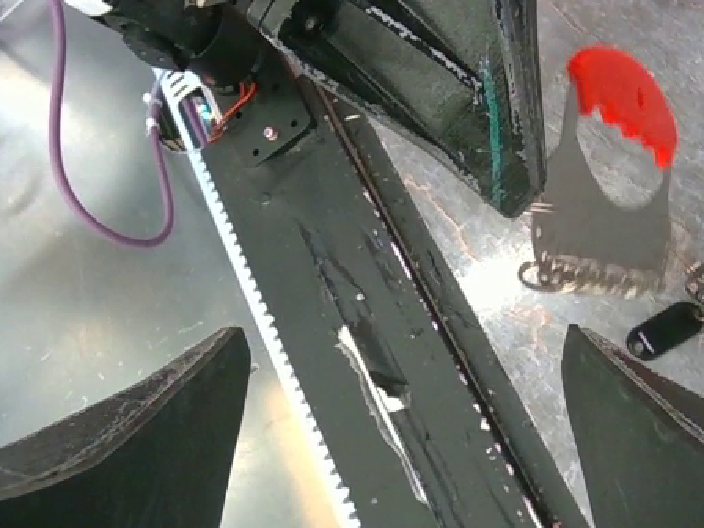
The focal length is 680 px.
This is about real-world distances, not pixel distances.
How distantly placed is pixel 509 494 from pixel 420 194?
21.5cm

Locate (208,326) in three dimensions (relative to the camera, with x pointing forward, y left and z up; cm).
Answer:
(55.8, 11.4, -5.0)

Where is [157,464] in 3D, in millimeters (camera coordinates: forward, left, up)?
(99, 27, -28)

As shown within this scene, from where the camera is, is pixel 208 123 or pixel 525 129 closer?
pixel 525 129

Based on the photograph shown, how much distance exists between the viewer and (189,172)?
0.60 meters

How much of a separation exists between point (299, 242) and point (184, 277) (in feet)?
0.38

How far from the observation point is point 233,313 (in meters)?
0.55

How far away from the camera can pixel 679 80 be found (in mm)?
417

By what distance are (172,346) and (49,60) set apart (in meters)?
0.35

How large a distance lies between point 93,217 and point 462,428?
39.6 cm

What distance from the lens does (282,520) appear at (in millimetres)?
497

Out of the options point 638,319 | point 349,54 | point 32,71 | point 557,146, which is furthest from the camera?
point 32,71

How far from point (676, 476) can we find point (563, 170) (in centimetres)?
17.0

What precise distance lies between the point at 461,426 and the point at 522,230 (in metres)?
0.14

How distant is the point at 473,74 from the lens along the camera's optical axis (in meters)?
0.16

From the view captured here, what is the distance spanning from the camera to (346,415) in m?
0.48

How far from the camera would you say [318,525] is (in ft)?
1.58

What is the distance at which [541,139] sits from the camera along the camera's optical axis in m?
0.17

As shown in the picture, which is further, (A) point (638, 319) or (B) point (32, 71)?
(B) point (32, 71)

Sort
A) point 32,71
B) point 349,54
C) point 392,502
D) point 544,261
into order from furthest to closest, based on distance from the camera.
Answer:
point 32,71
point 392,502
point 544,261
point 349,54

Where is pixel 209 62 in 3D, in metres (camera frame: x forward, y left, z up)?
(0.534, 0.108, 0.156)

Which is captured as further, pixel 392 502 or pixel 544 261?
pixel 392 502

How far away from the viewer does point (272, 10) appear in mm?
166
